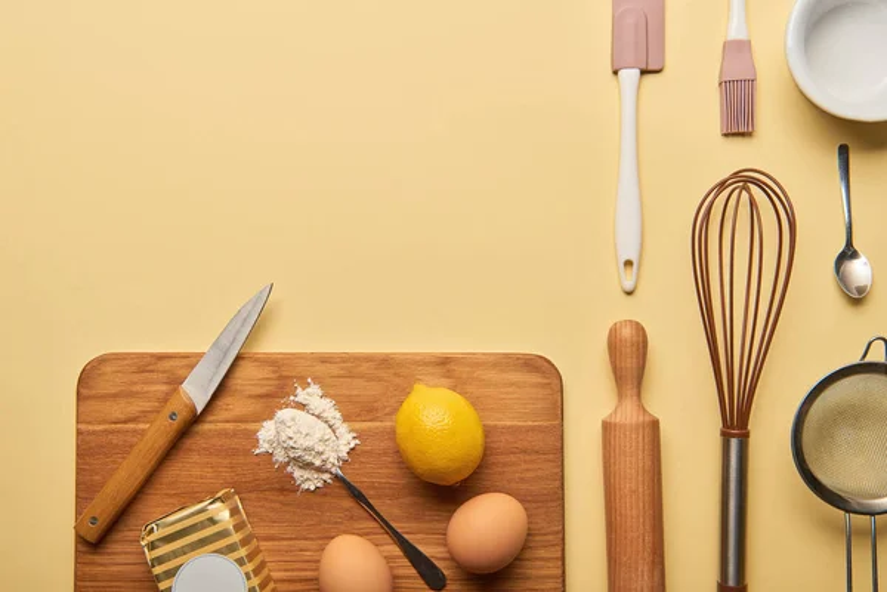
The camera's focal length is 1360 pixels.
[request] depth of the metal spoon at column 849, row 255
No need to be exact. Say it as you would aloud.
[reply] nine hundred thirty-five millimetres
[request] how far the pile of flour at column 308, row 437 from the brown egg at column 487, row 533
No need to be exact. Say it as you would aloud.
[reply] one hundred thirty-nine millimetres
[request] Work out how far the pile of flour is from the camera's viewpoint. No need to be exact. Say it as you would aloud.
[reply] nine hundred four millimetres
[request] I want to know how far the kitchen knife is from the camera. No need to be exact. Say it as you would aloud.
[reply] nine hundred ten millimetres
[request] Tell me how far into the scene the whisk wire sits, measured from the camera. No need to be exact. Say it as you would aloud.
[reply] nine hundred thirty-six millimetres
[request] Can you tell how far the brown egg at column 487, row 533 is from the camera? No need to be exact. Say it as you would aloud.
[reply] eight hundred fifty-five millimetres
